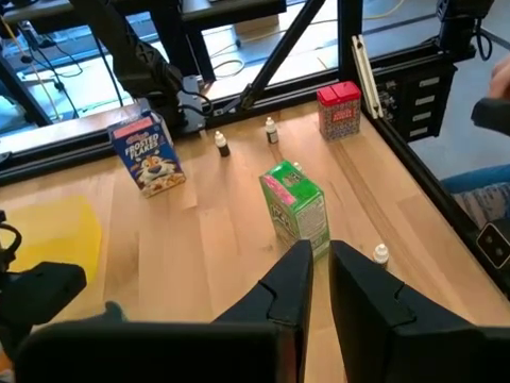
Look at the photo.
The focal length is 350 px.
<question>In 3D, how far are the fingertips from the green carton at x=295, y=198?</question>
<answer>256 mm.</answer>
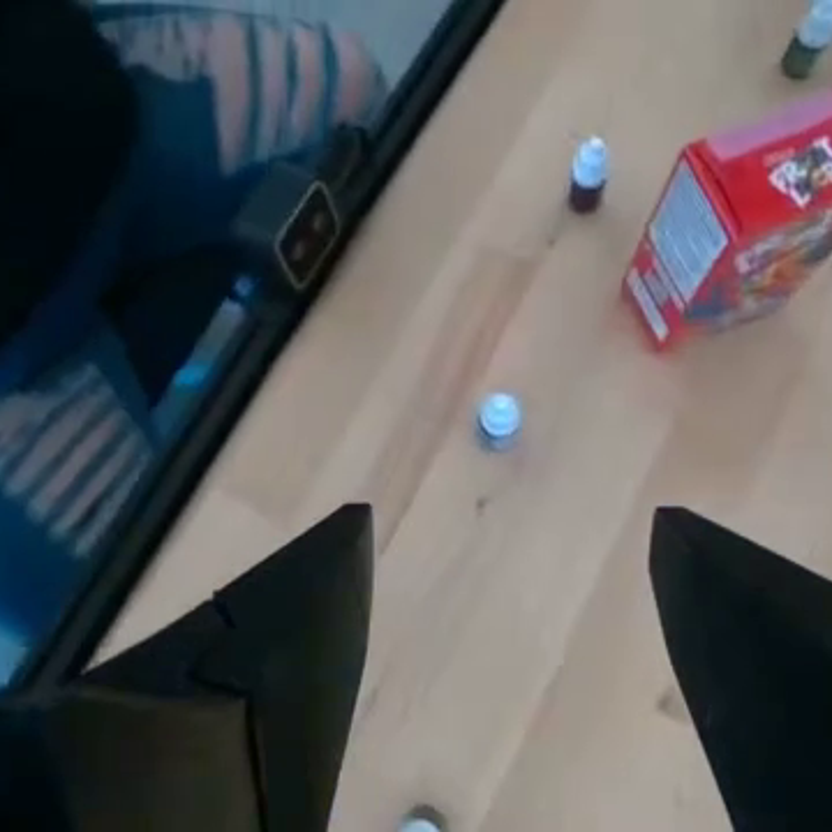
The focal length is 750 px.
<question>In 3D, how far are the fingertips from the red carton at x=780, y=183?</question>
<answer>216 mm.</answer>
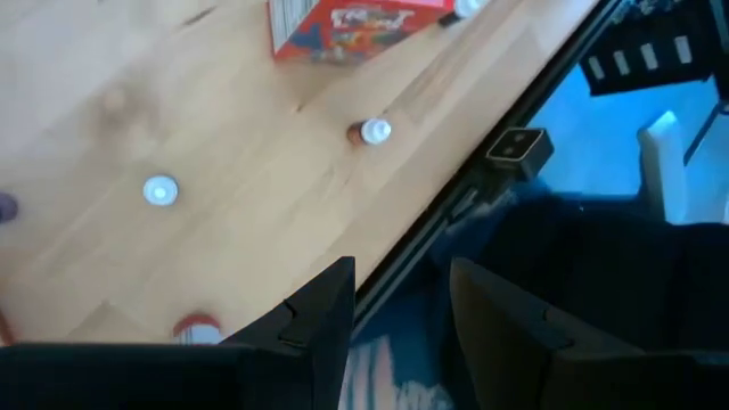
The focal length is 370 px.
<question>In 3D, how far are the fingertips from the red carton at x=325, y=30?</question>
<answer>162 mm.</answer>
